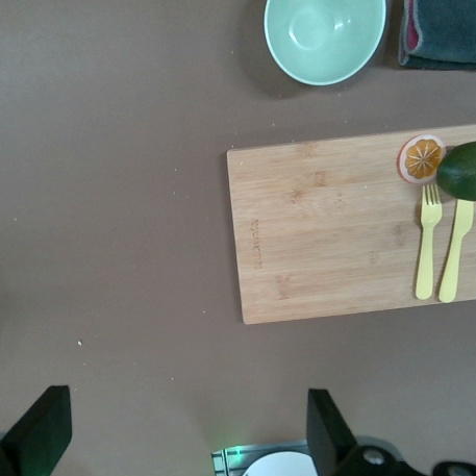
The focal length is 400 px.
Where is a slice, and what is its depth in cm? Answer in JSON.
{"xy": [421, 155], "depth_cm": 47.8}
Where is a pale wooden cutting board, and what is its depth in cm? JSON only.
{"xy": [326, 214], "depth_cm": 50.6}
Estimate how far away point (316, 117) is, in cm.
47.8
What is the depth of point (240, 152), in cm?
47.8
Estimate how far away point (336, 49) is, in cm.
43.3
